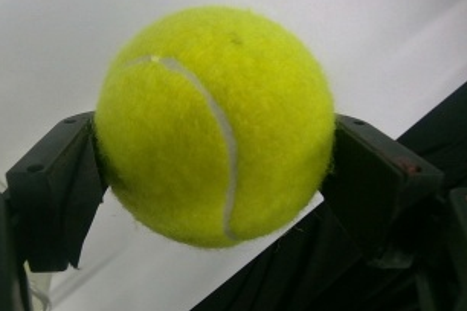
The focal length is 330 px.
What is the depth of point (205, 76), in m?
0.080
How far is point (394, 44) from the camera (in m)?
0.267
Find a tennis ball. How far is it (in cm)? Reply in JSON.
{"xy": [214, 116], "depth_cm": 8.0}
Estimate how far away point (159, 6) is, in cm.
20.8
